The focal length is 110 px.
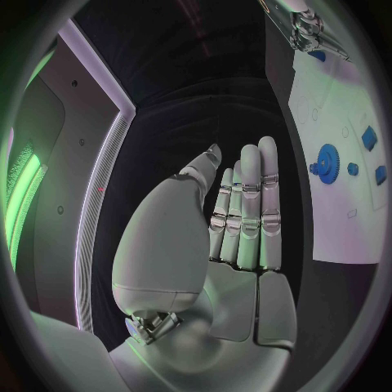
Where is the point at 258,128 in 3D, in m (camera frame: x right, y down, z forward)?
(0.389, -0.343, 0.591)

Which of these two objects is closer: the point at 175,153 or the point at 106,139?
the point at 175,153

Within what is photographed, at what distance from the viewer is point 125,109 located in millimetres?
1338

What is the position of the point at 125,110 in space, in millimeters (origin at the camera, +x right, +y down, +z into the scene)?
(-1145, -1099, 1360)

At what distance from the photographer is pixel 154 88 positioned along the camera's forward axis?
1.180 meters

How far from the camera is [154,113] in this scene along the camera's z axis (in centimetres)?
115.6

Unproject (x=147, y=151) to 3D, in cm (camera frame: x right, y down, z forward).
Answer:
(-47.7, -34.0, 96.2)

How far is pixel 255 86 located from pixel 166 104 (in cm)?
95.0

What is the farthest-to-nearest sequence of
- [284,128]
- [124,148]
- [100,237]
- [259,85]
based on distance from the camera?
[124,148] > [100,237] > [259,85] > [284,128]

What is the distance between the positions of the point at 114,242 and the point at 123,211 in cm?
25.3

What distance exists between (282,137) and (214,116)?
19.04 inches

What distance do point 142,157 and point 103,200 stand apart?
754 millimetres

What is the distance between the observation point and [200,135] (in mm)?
748

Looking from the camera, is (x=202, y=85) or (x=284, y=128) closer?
(x=284, y=128)

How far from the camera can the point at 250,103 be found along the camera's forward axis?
665 millimetres

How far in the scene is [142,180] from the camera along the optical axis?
0.871 m

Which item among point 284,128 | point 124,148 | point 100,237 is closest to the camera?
point 284,128

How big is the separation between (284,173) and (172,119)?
97.1cm

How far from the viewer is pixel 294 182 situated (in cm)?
43.9

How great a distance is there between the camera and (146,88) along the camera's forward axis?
1199mm

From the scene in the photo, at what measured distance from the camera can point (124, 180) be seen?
1005 millimetres

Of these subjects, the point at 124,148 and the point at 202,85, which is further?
the point at 124,148

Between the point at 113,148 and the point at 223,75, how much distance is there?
1.598 m
